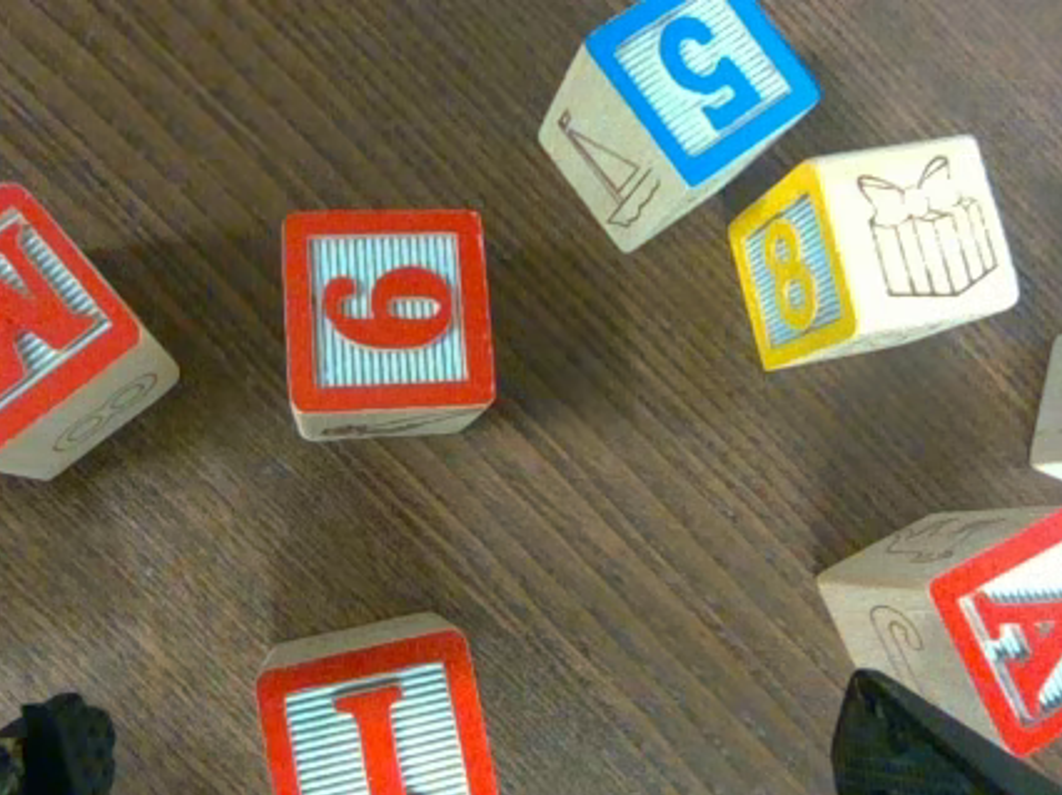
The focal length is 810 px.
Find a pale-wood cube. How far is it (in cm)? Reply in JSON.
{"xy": [975, 606], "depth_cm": 12.5}
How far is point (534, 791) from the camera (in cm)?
14.3
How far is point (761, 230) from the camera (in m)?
0.15
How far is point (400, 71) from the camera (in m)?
0.16
